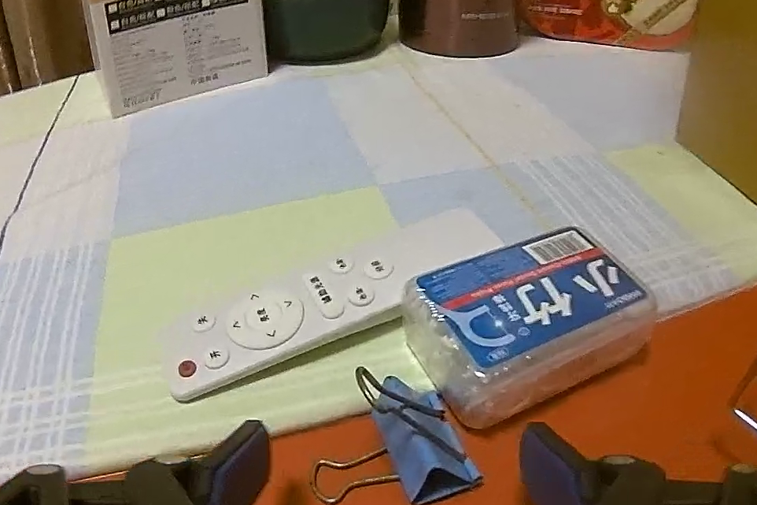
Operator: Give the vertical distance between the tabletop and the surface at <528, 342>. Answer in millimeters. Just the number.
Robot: 30
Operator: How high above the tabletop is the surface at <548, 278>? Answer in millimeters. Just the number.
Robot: 32
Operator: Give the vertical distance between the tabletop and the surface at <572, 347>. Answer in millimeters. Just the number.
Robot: 25
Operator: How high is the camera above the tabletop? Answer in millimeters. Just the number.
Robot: 168
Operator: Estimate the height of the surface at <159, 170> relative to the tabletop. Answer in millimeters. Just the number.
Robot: 0
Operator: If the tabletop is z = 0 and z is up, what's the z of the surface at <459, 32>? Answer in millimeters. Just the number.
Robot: 21
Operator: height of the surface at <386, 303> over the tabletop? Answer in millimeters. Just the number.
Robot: 16
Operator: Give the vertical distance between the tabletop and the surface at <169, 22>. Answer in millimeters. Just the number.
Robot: 62
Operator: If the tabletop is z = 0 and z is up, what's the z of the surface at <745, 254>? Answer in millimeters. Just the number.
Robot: 0
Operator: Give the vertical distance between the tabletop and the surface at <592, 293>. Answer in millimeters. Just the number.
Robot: 31
